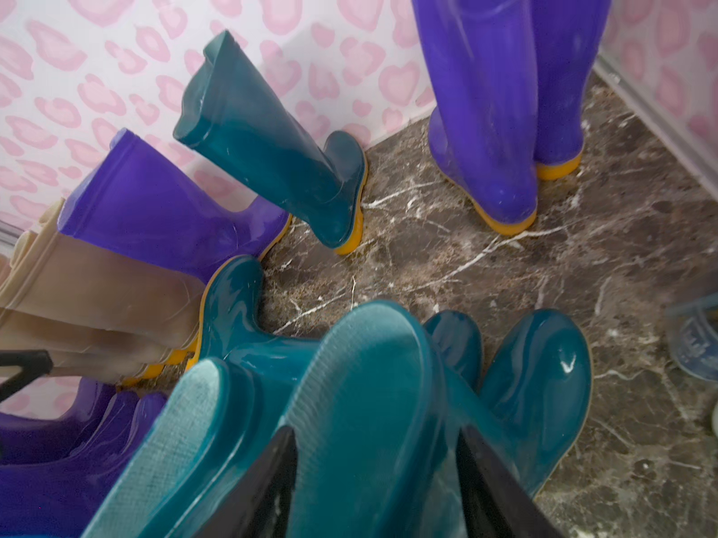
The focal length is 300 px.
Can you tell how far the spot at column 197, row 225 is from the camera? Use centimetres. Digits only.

49.0

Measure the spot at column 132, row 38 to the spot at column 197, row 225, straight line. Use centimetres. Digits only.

27.0

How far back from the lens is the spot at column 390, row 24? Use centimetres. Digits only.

46.4

